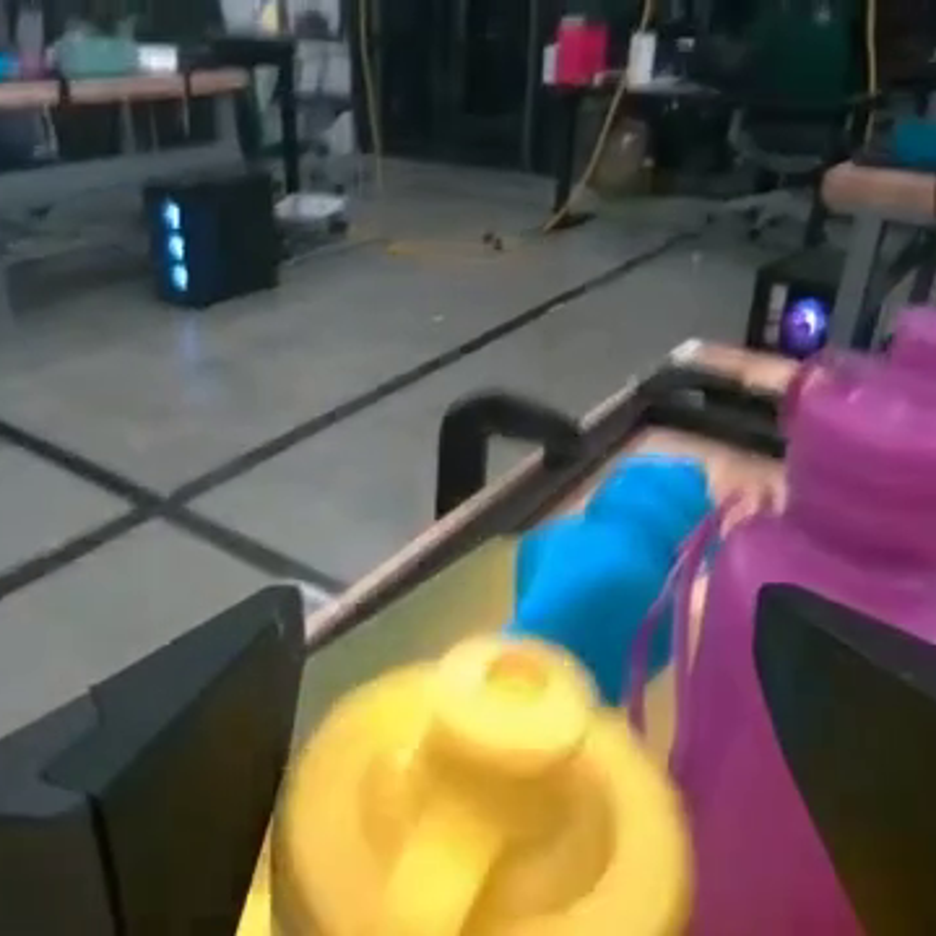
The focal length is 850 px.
From the fingertips, the nearer of the blue bottle at pixel (612, 562) and the purple bottle at pixel (872, 586) is the purple bottle.
